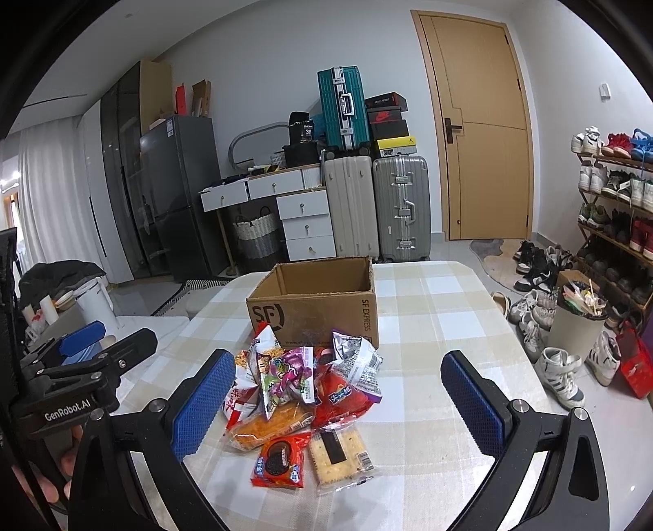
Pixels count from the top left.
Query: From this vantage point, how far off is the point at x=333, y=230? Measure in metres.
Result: about 1.79 m
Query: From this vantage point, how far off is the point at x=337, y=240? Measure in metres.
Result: about 1.82 m
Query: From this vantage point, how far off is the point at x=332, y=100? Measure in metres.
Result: about 1.42 m
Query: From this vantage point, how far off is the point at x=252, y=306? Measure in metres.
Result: about 0.40 m
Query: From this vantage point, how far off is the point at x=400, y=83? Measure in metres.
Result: about 1.60 m
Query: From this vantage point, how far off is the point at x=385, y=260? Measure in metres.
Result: about 1.83 m
